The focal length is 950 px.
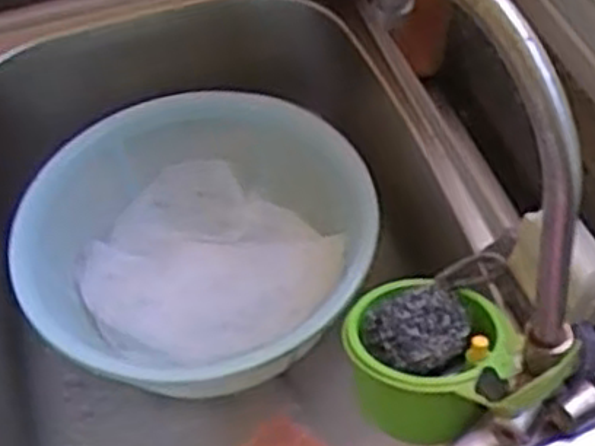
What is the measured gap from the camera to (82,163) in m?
0.879

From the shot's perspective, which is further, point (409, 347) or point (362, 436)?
point (362, 436)

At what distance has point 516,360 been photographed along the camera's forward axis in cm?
60.2

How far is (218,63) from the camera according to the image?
0.977 m

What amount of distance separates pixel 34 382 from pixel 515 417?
18.45 inches

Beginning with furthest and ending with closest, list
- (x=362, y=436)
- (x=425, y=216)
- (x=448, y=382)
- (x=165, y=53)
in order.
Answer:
(x=425, y=216)
(x=165, y=53)
(x=362, y=436)
(x=448, y=382)

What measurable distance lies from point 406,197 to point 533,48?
0.688 meters

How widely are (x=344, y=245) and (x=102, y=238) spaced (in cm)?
22.8

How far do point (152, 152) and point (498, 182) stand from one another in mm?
337

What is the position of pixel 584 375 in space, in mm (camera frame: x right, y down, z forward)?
(175, 93, 576)

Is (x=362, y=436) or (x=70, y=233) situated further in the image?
(x=70, y=233)

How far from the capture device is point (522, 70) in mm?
425

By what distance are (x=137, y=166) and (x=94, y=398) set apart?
8.85 inches

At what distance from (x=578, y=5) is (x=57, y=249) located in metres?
0.495

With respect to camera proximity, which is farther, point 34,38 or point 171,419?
point 34,38

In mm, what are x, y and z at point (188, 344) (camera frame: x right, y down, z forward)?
(-96, 108, 849)

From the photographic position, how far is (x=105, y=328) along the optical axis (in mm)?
861

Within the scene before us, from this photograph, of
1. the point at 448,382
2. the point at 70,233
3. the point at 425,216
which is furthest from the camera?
the point at 425,216

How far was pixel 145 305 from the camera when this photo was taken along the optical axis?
2.847ft

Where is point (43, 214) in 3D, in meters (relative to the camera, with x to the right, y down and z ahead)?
(-0.223, -0.007, 0.843)

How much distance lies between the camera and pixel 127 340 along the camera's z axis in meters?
0.856

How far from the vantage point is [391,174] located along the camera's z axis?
1.090 meters

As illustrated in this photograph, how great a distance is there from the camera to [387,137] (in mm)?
1041
